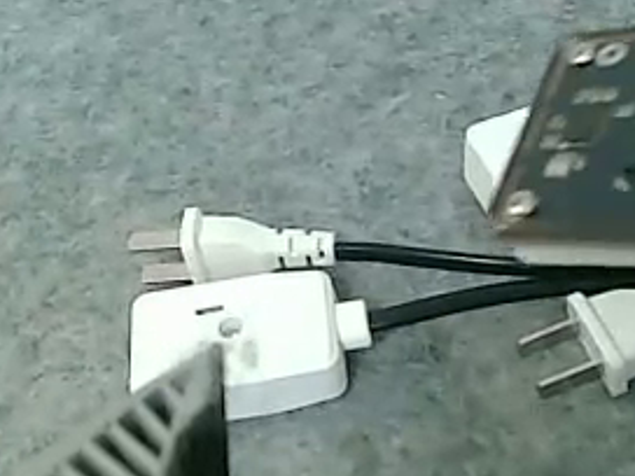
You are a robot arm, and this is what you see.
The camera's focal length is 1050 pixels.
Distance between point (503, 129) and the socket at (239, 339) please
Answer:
8.3 cm
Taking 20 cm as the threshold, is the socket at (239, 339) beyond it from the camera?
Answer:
Yes
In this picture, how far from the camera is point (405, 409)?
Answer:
24.4 cm
